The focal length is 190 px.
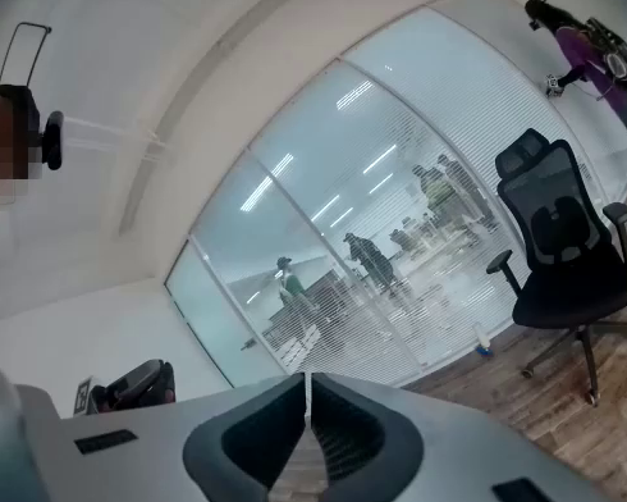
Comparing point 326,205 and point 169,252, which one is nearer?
point 326,205

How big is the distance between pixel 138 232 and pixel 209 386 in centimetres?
199.6

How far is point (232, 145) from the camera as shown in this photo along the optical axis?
1322 mm

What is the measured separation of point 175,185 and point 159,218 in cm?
44.5

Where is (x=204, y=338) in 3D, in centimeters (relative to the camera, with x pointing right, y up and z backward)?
(-110.3, -86.5, -164.8)

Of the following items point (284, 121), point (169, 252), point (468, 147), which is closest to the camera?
point (468, 147)

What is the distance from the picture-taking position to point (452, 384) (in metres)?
0.849

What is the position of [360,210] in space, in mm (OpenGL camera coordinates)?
(269, 235, -1102)

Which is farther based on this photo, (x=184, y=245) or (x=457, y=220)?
(x=184, y=245)

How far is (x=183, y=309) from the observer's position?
1716 millimetres

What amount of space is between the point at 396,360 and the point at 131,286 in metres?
2.524

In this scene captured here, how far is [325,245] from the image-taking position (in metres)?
1.175

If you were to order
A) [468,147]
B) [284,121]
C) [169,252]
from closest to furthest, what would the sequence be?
[468,147], [284,121], [169,252]

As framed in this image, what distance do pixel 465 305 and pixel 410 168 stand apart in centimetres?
83.6

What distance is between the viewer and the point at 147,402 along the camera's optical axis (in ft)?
0.523

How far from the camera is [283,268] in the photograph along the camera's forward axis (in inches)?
50.41

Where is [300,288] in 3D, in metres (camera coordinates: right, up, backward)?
(-0.088, -0.249, -1.251)

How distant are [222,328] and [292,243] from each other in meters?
1.046

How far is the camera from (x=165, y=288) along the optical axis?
1.792 m

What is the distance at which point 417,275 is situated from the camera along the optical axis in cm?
101.8

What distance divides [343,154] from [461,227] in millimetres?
782

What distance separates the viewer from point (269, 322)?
53.34 inches

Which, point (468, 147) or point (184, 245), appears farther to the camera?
point (184, 245)
